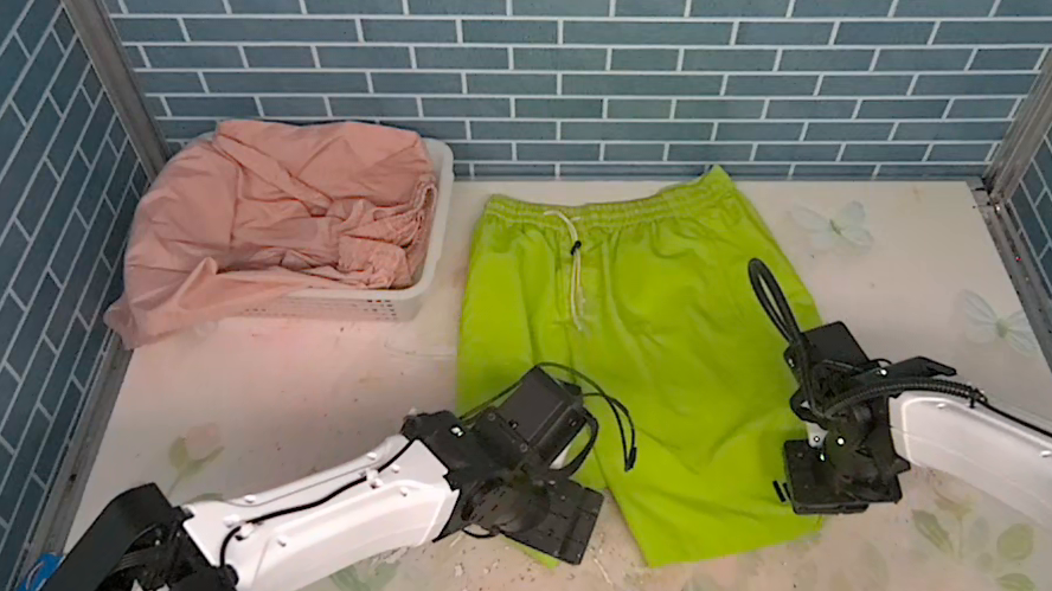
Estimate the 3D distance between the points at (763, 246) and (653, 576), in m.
0.46
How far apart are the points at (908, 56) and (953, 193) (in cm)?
23.7
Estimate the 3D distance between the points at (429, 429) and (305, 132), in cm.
65.4
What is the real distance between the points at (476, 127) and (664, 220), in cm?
29.3
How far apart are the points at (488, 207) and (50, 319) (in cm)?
54.3
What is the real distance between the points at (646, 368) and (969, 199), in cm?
58.2
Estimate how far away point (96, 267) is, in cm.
110.2
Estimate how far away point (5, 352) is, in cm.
91.0
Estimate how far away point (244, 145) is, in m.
1.15
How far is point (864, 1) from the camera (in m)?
1.06
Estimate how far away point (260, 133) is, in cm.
115.9
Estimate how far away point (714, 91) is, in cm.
117.3
